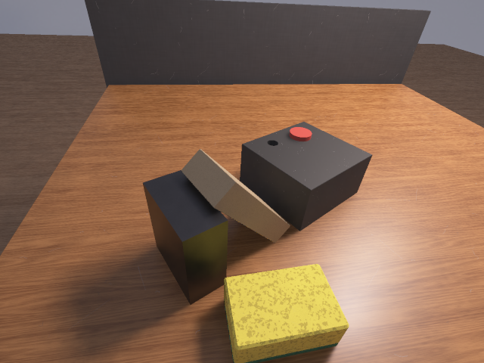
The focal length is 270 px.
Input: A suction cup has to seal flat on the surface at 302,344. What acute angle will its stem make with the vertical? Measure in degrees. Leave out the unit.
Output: 90
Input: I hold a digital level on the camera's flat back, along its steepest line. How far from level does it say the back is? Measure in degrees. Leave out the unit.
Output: 52
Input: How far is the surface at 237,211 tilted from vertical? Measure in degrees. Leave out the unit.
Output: 0
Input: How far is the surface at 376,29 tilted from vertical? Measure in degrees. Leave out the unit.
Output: 0
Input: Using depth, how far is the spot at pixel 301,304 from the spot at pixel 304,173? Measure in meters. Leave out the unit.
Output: 0.16
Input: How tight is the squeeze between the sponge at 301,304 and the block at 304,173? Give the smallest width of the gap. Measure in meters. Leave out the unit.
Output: 0.08
